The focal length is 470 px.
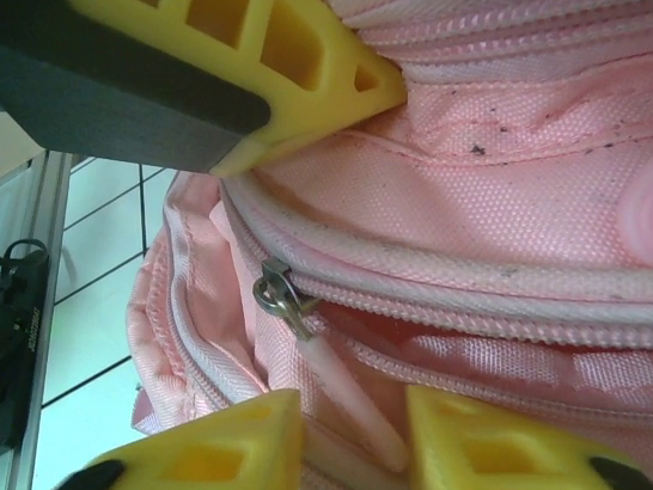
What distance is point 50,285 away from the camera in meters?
0.45

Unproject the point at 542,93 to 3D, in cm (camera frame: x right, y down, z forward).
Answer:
(3.1, -2.2, 6.6)

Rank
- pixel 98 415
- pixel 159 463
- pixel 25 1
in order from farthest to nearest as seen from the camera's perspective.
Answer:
1. pixel 98 415
2. pixel 159 463
3. pixel 25 1

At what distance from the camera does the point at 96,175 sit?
1.751 ft

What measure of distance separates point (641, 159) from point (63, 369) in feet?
1.35

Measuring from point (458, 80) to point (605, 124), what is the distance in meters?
0.02

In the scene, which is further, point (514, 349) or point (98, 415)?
point (98, 415)

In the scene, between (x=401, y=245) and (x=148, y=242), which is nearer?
(x=401, y=245)

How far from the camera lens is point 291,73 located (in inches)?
2.83

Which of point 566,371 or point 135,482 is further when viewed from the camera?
point 566,371

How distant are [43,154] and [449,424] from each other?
0.69 meters

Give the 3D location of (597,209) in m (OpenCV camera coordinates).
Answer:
(0.037, -0.005, 0.062)

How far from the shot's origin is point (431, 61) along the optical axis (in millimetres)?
70

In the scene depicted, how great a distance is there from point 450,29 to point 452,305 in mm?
39

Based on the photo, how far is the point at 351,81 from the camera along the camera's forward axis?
7.4cm

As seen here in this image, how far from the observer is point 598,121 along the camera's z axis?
0.214ft

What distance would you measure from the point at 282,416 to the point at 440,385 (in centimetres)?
2.9

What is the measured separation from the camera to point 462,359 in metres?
0.09

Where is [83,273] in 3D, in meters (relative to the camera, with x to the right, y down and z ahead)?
(-0.221, 0.025, 0.437)

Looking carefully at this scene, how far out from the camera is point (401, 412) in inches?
3.48

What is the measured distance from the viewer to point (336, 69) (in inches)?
2.79

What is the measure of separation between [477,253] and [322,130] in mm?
30

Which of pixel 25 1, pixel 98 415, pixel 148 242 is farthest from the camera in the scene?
pixel 148 242
